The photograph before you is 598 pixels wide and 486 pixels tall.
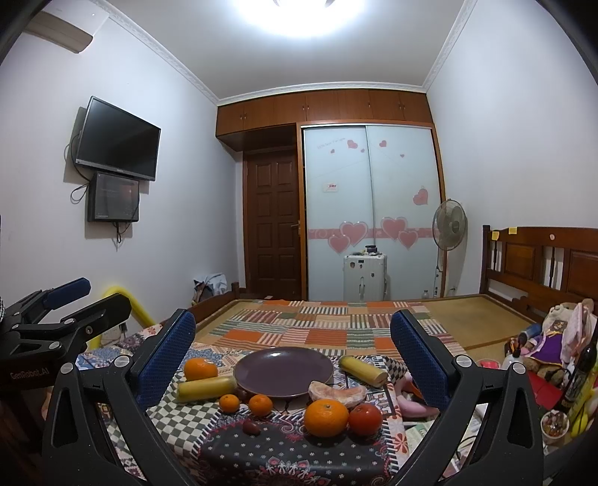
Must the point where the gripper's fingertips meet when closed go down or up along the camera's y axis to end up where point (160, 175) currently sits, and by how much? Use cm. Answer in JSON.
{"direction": "up", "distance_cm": 63.8}

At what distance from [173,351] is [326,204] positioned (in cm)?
235.4

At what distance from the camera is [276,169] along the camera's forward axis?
9.947 ft

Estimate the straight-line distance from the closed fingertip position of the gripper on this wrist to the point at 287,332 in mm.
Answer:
1021

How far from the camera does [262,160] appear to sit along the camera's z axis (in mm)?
3072

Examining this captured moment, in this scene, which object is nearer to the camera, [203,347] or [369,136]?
[203,347]

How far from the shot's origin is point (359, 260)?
193.6 cm

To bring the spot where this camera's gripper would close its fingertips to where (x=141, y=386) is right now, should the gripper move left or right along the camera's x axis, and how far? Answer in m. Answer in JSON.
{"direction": "left", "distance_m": 0.055}

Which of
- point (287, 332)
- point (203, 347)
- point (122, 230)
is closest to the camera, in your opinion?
point (203, 347)

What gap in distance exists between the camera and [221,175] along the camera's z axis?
2734mm

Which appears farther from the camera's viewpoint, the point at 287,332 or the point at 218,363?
the point at 287,332

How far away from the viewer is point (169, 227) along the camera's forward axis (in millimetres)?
1785

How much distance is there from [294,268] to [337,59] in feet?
8.415

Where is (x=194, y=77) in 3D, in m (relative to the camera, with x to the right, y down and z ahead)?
(-1.035, -1.813, 1.799)

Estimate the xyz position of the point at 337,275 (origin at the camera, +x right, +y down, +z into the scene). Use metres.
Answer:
(0.466, 0.282, 2.355)

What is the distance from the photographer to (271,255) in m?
3.111

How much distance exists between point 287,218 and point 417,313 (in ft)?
7.100

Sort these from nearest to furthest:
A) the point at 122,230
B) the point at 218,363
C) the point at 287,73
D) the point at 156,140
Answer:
the point at 218,363, the point at 122,230, the point at 156,140, the point at 287,73

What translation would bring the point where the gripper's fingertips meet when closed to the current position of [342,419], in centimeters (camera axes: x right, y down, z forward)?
(6.7, 19.4, 11.3)

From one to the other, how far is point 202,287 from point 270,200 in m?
1.525

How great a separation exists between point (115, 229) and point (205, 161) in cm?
143.3

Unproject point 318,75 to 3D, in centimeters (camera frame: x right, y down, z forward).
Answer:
(28.6, -189.6, 201.7)

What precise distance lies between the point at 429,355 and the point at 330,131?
2598 mm

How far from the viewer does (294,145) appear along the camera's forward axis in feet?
9.642

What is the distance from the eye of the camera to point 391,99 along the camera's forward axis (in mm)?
2064

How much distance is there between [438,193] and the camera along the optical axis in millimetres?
2055

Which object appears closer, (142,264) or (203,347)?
(203,347)
